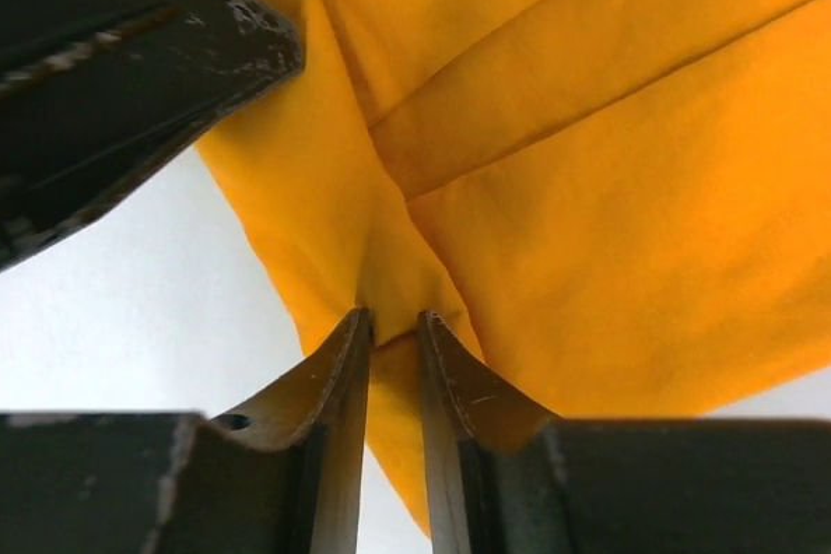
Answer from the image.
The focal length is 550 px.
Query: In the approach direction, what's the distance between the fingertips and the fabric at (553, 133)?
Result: Approx. 1.5 in.
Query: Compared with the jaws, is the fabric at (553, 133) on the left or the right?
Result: Right.
